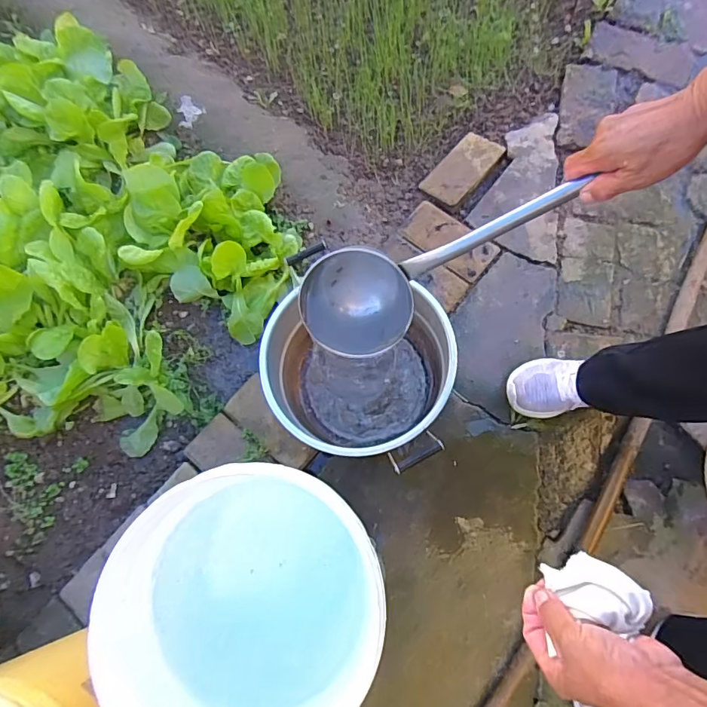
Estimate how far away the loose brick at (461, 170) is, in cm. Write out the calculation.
Edge pixels: (492, 141), (435, 200)
Actual span: about 18.1 cm
Span in pixels = sqrt((492 - 435)^2 + (200 - 141)^2) = 82 px
Focal length: about 460 px
Depth = focal length * actual span / span in pixels = 460 * 18.1 / 82 = 101.5 cm
